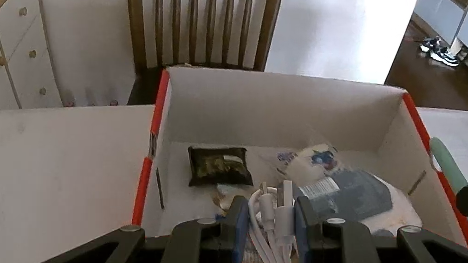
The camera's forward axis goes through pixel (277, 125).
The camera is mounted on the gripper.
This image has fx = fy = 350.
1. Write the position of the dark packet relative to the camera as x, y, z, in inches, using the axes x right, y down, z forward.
(-2.1, 1.9, 14.3)
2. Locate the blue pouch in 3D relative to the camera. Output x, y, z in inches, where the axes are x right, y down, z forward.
(2.6, 2.5, 11.1)
